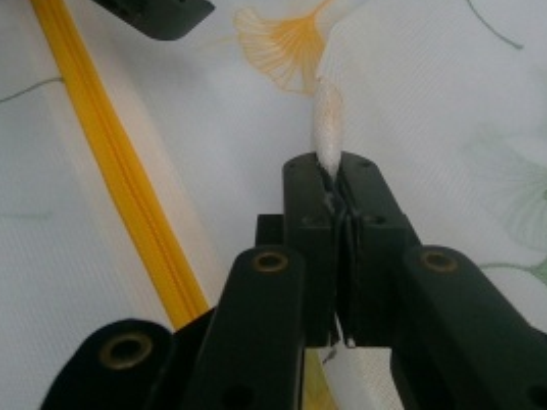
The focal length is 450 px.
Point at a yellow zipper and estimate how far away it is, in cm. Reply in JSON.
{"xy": [129, 184], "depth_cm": 14.4}
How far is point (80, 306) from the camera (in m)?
0.128
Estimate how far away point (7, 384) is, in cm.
11.9
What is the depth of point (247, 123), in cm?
15.4
